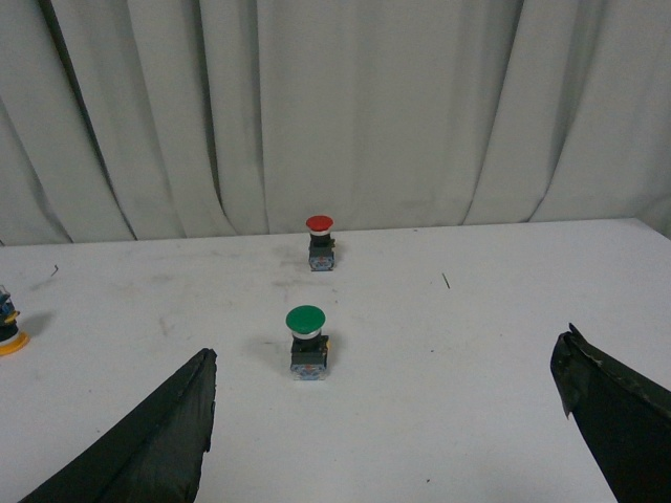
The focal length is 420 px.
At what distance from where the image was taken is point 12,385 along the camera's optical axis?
442mm

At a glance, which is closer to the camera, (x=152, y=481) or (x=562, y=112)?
(x=152, y=481)

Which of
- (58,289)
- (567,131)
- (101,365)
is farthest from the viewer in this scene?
(567,131)

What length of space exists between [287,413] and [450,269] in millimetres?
326

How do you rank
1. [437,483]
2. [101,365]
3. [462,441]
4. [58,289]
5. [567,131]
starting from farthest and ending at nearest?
1. [567,131]
2. [58,289]
3. [101,365]
4. [462,441]
5. [437,483]

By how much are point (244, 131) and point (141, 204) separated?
0.213 metres

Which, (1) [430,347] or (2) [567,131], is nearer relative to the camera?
(1) [430,347]

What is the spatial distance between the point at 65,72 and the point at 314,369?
52.0 centimetres

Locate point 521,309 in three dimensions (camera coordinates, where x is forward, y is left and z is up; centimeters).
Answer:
(52.8, -23.5, -6.7)

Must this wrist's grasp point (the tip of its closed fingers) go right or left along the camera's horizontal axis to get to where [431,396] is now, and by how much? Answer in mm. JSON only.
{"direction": "right", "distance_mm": 86}

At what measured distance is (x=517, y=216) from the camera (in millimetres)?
719

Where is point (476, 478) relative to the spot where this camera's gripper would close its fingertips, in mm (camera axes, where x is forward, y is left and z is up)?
(240, -108, -160)

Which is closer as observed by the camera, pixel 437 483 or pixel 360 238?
pixel 437 483

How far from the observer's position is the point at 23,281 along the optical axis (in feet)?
2.017

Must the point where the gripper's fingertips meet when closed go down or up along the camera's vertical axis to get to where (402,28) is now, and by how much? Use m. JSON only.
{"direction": "up", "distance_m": 0.319}

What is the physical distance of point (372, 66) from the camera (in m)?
0.562

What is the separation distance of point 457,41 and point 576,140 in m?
0.246

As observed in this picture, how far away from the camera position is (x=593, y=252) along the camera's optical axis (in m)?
0.640

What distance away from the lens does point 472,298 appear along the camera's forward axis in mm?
550

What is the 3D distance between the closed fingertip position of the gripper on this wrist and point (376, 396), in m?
0.338

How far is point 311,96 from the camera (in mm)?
577

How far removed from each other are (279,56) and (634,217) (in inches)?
26.04

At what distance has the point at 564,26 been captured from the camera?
1.796ft

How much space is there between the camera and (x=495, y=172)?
0.658 m

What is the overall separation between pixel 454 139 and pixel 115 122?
49.2 cm

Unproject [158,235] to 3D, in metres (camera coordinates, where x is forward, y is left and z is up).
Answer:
(0.709, 0.302, 0.037)

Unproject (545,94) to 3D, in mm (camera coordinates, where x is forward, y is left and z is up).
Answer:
(594, -301, 233)
